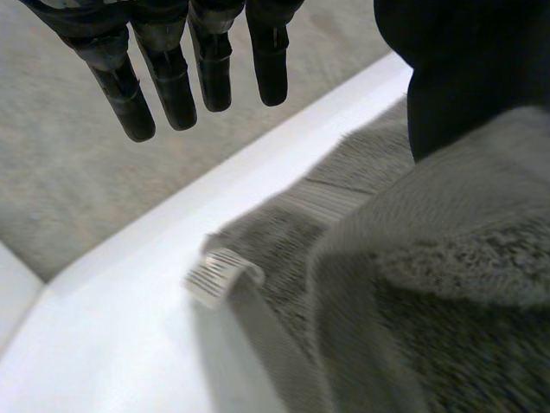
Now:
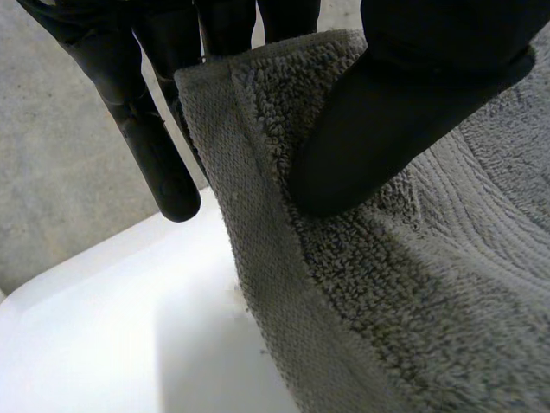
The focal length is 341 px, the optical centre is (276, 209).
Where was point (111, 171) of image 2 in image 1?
[129, 152]
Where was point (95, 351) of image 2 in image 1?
[137, 332]
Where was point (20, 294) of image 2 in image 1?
[58, 282]
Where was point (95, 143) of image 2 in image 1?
[110, 125]
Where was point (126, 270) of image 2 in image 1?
[157, 250]
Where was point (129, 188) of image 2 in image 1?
[149, 168]
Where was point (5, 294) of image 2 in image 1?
[45, 283]
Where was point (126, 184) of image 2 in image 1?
[146, 165]
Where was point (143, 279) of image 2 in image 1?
[175, 257]
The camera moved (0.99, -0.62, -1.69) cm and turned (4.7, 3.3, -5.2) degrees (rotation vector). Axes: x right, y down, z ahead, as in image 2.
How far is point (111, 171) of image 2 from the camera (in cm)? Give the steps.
Same point in image 1: (129, 152)
Lens distortion: small
With the camera's turn undone = (129, 152) rotated by (-4.7, -3.3, 5.2) degrees = (112, 165)
Shift in y = 165 - 171 = -6 px, too small to triangulate
Depth by eye ≈ 52.0 cm
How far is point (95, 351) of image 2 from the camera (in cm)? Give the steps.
Same point in image 1: (137, 332)
Lens distortion: small
With the camera's turn undone = (137, 332) rotated by (-4.7, -3.3, 5.2) degrees = (96, 353)
Shift in y = 353 - 351 = 2 px, too small to triangulate
Depth by eye ≈ 24.6 cm
